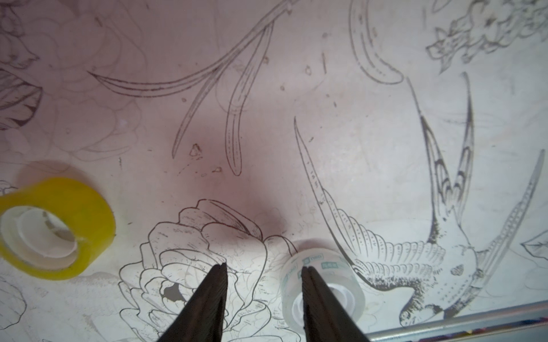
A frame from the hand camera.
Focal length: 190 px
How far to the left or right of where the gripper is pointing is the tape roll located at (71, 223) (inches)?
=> 3.7 in to the left
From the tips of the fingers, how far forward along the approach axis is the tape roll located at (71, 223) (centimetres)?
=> about 0.8 cm
